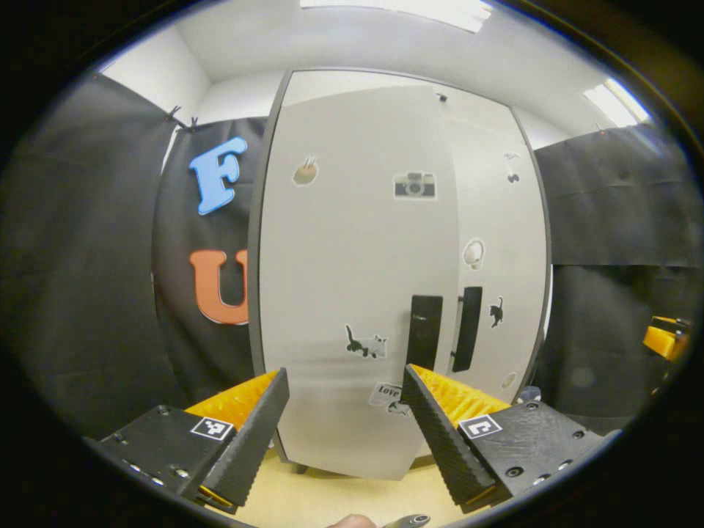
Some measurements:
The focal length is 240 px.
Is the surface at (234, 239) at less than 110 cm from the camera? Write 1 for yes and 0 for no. 1
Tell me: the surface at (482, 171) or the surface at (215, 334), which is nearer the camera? surface at (482, 171)
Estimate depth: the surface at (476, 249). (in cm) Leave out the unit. 31.1
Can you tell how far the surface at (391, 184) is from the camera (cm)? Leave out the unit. 23.9
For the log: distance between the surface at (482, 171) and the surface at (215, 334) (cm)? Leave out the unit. 93.3
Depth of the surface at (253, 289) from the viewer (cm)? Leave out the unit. 29.2
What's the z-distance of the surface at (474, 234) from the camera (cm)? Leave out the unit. 31.1
